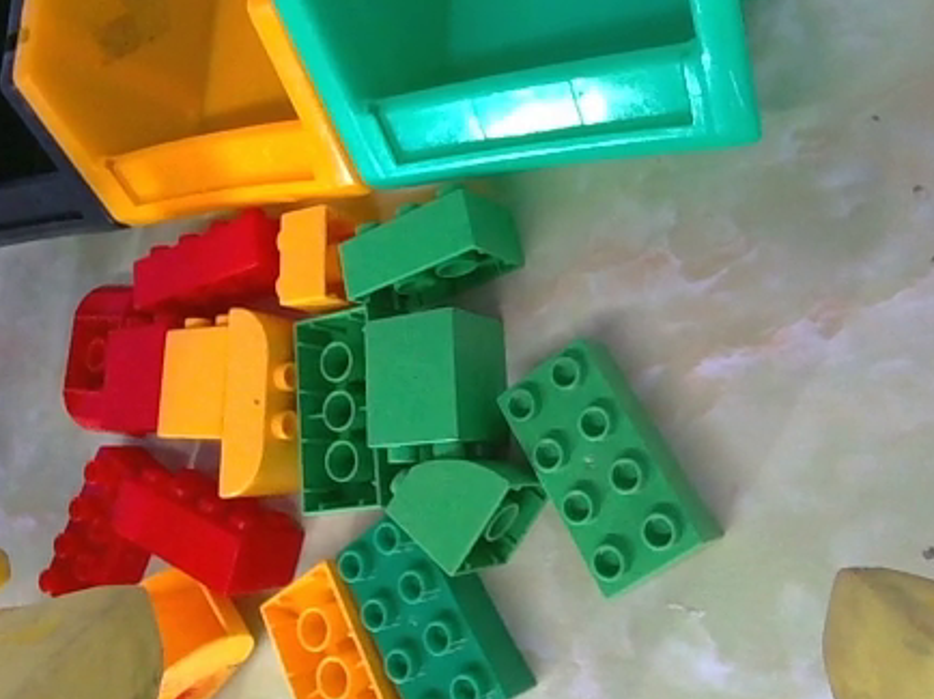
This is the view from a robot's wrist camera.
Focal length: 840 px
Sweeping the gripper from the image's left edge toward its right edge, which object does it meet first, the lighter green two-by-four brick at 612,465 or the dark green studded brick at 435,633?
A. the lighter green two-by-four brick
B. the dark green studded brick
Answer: B. the dark green studded brick
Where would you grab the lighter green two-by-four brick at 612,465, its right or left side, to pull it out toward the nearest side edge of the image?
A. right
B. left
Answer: A. right
